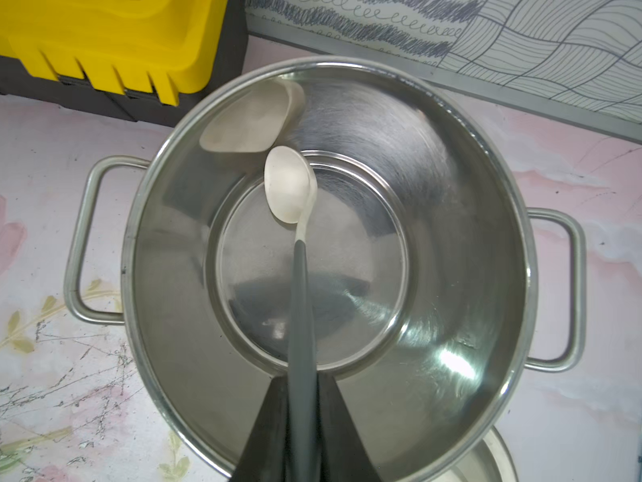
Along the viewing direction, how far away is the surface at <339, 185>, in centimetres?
34.5 cm.
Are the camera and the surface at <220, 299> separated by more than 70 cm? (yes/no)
No.
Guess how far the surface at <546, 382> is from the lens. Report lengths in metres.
0.365 m.
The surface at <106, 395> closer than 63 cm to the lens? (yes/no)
Yes.
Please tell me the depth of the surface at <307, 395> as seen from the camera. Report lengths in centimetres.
7.9 cm.
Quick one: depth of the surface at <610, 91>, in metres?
0.379 m.
